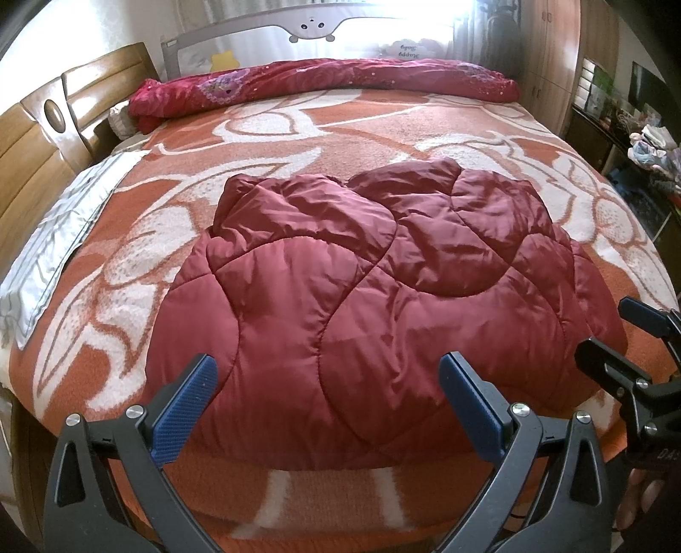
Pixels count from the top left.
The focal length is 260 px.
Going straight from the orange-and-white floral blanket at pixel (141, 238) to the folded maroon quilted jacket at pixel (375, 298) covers 458 millimetres.
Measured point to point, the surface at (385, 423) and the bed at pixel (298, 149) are 546 millimetres apart.
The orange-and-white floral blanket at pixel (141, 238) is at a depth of 406 millimetres.
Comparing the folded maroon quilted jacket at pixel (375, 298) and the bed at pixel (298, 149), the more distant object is the bed.
